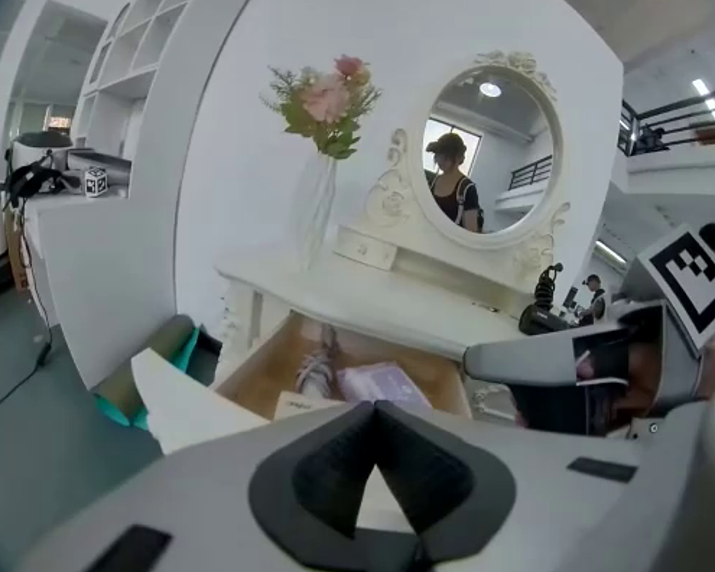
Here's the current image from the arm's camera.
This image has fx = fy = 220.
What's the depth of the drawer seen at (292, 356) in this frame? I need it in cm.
34.6
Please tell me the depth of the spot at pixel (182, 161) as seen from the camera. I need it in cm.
73.4
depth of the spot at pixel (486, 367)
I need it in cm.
12.3
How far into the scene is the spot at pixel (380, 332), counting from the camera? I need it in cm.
31.2
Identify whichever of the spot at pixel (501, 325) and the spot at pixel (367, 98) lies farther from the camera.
spot at pixel (501, 325)
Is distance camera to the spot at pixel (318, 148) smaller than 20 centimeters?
no
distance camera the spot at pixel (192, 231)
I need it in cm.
84.8
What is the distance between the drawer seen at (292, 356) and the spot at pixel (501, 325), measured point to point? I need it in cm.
46.5
